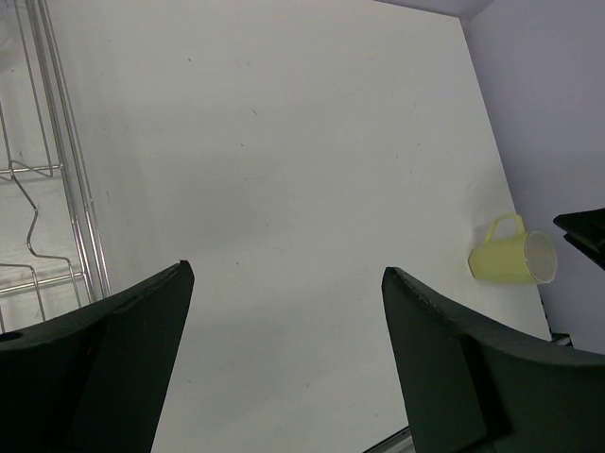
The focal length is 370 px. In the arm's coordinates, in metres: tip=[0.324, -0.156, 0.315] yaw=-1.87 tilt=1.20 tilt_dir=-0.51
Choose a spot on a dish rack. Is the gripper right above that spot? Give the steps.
Dish rack: pixel (53, 271)
Going straight down, the gripper lands at: (165, 305)
Gap right in the picture ~ -0.110 m
Gap up in the picture ~ 0.028 m
Picture right, in the arm's axes = (cos(yaw), sin(yaw)) = (cos(-1.87), sin(-1.87)) = (-0.295, -0.956)
Picture up, in the arm's axes = (-sin(yaw), cos(yaw)) = (0.956, -0.295)
Move = gap right * picture right + gap up * picture up = -0.110 * (-0.295, -0.956) + 0.028 * (0.956, -0.295) = (0.059, 0.097) m
Goal = tip + move = (0.324, -0.156) + (0.059, 0.097) = (0.383, -0.059) m
Length of the move = sqrt(0.059**2 + 0.097**2) = 0.114 m
Lined up (within 0.02 m)? 0.114 >= 0.02, so no
